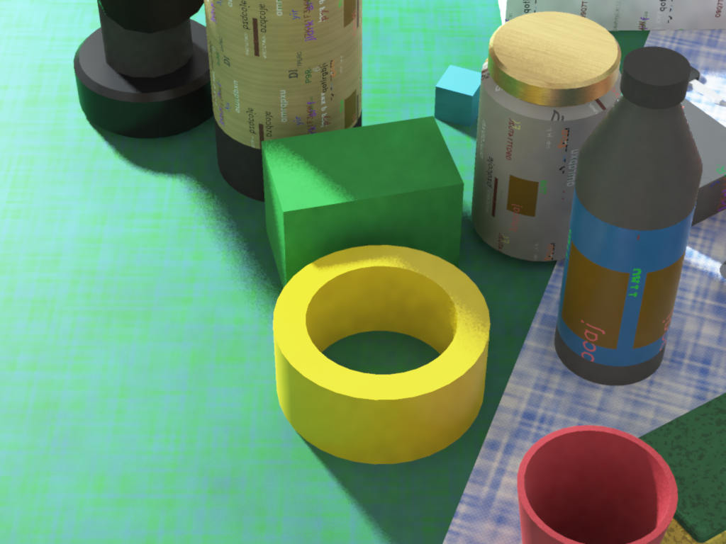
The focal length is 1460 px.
From the viewpoint of this photo, the bottle at pixel (x=629, y=225) is 68.4 cm away.
The depth of the point at (x=281, y=282) is 81.4 cm.
From where the picture was taken, the point at (x=218, y=64) is about 81.8 cm away.
